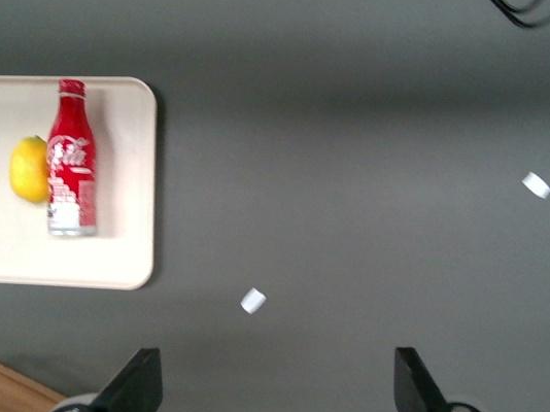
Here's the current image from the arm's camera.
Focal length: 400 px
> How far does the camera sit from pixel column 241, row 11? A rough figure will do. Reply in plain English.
It's about 51cm away.
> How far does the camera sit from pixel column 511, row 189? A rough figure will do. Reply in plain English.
It's about 47cm away.
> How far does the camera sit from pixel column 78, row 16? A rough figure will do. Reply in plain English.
It's about 53cm away.
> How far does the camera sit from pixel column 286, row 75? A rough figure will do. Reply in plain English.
It's about 50cm away.
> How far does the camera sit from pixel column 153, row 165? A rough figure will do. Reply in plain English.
It's about 52cm away.
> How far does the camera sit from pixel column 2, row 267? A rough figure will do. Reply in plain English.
It's about 54cm away.
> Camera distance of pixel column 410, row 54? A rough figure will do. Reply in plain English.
Its depth is about 49cm.
